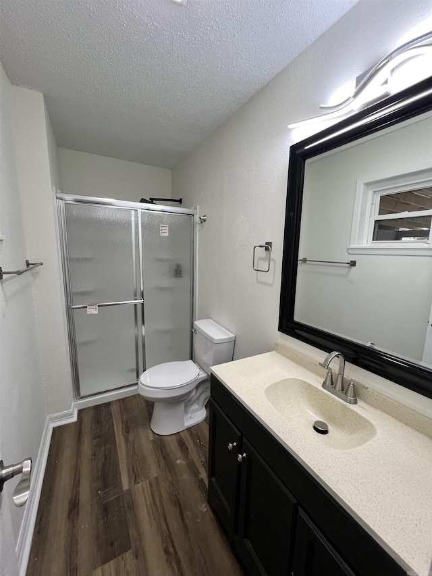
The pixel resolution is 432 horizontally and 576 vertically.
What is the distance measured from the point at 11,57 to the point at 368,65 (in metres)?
1.80

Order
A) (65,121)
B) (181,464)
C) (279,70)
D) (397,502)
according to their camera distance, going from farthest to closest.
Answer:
1. (65,121)
2. (181,464)
3. (279,70)
4. (397,502)

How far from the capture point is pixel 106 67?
1.33 meters

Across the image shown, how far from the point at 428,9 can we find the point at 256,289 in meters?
1.35

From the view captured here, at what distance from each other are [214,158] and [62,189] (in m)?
1.67

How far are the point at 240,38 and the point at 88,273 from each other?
196 cm

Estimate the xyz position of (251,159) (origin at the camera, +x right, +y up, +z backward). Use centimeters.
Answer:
(24, 88, -160)

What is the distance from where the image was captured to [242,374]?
1.19 meters

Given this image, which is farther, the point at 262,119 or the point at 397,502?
the point at 262,119

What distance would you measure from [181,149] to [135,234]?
996 mm

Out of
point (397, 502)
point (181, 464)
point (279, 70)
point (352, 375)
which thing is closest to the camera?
point (397, 502)

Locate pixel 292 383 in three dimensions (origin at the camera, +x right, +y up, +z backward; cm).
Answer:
(39, -48, -118)

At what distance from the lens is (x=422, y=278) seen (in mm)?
847

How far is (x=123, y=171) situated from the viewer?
2.73m

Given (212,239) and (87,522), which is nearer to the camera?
(87,522)

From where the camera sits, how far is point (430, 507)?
0.59 m

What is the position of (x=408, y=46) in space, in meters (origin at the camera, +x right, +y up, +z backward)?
(0.63, 0.79, -0.76)

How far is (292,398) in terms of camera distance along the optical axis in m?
1.16

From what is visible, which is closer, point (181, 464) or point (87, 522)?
point (87, 522)

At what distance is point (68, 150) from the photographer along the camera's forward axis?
2449 millimetres

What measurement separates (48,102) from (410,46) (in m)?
2.10

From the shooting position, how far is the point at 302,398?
1.15 metres

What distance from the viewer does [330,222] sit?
46.3 inches
